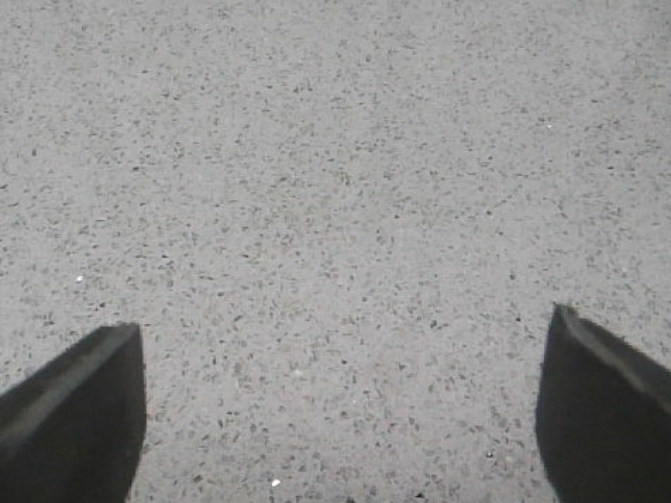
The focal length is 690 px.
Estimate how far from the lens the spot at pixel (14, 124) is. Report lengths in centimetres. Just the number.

33.0

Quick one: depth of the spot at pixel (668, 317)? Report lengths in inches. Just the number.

11.0

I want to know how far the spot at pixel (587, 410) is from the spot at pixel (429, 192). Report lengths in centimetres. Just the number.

21.9

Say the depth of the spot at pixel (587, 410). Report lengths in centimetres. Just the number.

9.8

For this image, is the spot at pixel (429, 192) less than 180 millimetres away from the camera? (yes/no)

No

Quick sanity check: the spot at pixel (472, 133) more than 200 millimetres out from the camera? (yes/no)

Yes

